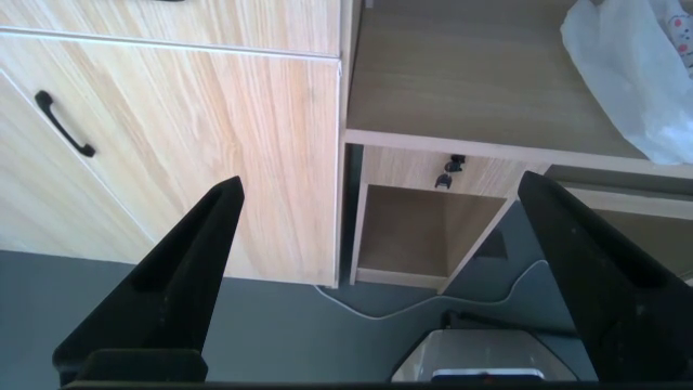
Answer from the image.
**Question:** distance camera the surface at (59, 85)
Report lengths in mm.
**Answer:** 502

**Question:** Of the two, the surface at (339, 352) and the bag at (639, 76), which is closest to the camera?
**Answer:** bag at (639, 76)

**Question:** what depth is the surface at (486, 290) at
Report lengths in mm.
**Answer:** 1126

**Question:** distance camera the surface at (265, 283)
Report lengths in mm.
**Answer:** 1134

